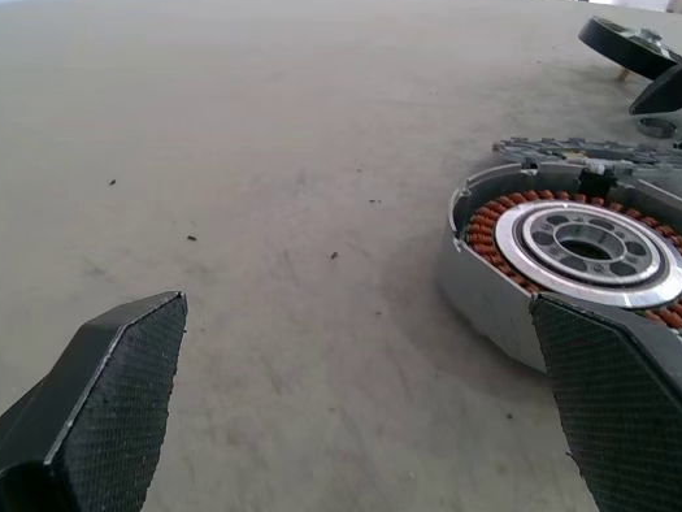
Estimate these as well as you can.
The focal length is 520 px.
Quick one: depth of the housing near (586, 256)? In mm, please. The camera is 163 millimeters from the housing near (586, 256).
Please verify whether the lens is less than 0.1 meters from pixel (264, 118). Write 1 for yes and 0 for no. 0
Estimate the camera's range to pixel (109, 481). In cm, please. Approximately 6.5 centimeters.
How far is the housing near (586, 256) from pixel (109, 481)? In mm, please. About 149 millimeters apart.
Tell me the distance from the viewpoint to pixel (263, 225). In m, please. Estimated at 0.199 meters.
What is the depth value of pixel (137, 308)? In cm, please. The camera is 8.5 centimeters from pixel (137, 308).
